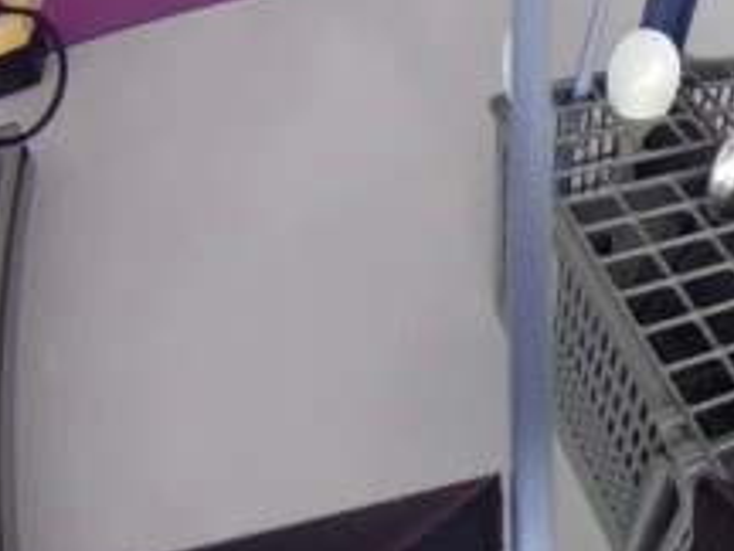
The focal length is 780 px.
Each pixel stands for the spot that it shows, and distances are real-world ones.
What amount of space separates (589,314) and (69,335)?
0.279m

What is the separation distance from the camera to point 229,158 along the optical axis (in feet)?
1.561

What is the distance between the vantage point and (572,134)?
274 millimetres

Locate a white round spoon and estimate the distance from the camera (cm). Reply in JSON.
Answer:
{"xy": [640, 69], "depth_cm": 26.0}

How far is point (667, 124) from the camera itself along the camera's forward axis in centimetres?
27.0

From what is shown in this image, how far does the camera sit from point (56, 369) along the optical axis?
1.246 feet

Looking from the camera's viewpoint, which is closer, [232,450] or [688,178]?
[688,178]

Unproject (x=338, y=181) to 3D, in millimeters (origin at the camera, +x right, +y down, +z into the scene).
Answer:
(-18, -53, 448)

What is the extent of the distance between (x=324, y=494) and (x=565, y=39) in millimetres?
381

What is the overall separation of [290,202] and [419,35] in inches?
7.58

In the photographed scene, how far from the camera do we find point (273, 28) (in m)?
0.580

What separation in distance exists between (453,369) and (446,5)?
345 mm

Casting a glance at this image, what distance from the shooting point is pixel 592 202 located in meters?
0.248

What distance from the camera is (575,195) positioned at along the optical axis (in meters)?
0.259

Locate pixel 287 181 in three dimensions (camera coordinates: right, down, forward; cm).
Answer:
(-4.8, -5.4, 45.4)

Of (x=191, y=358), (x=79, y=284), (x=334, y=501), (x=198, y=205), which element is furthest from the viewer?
(x=198, y=205)

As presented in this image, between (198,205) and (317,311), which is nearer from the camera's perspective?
(317,311)

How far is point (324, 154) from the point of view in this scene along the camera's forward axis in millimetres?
466
